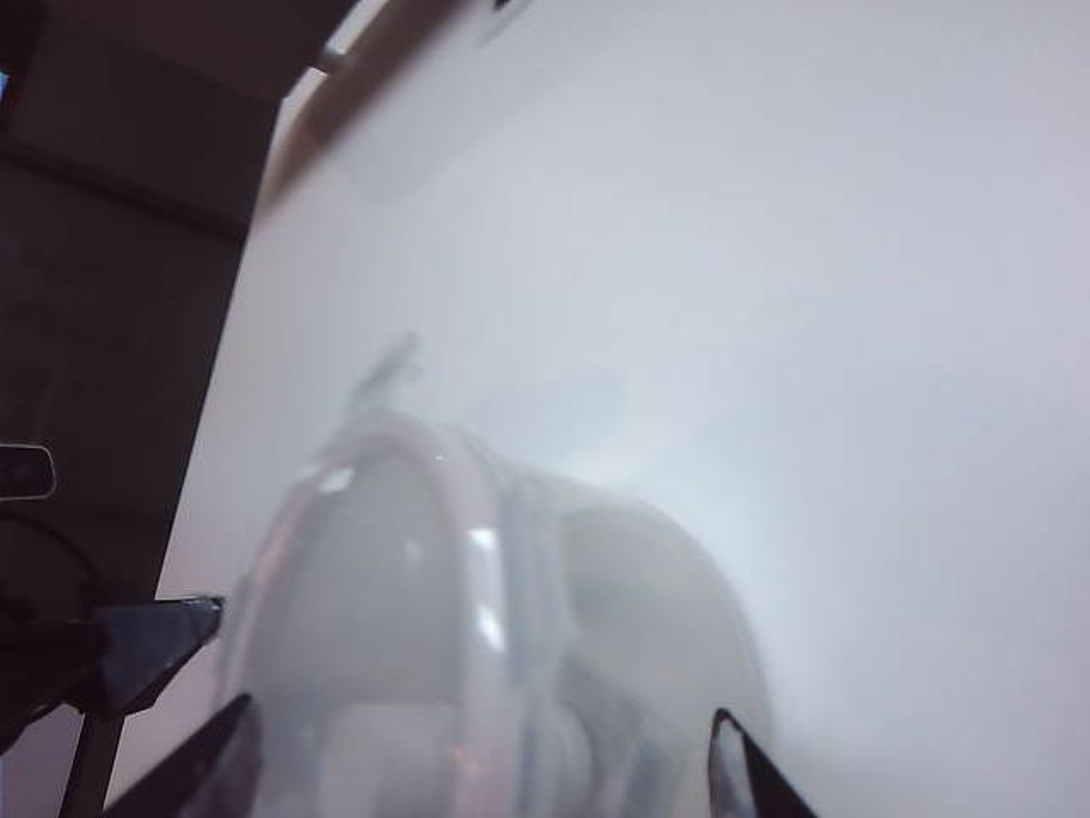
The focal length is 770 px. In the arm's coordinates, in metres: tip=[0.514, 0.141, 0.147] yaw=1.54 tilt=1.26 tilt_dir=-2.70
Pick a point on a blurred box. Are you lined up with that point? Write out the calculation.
Blurred box: pixel (648, 616)
Where the gripper would land if it went straight down: (951, 749)
Gap right in the image ≈ -0.080 m
Gap up in the image ≈ 0.037 m
Image right, in the arm's axes = (cos(yaw), sin(yaw)) = (cos(1.54), sin(1.54)) = (0.031, 1.000)
Image up, in the arm's axes = (-sin(yaw), cos(yaw)) = (-1.000, 0.031)
Move = gap right · image right + gap up · image up = -0.080 · (0.031, 1.000) + 0.037 · (-1.000, 0.031) = (-0.039, -0.079) m
New position = tip + move = (0.514, 0.141) + (-0.039, -0.079) = (0.475, 0.062) m
Distance to move = √((-0.039)² + (-0.079)²) = 0.088 m
Lined up (within 0.02 m)? 0.088 ≥ 0.02, so no
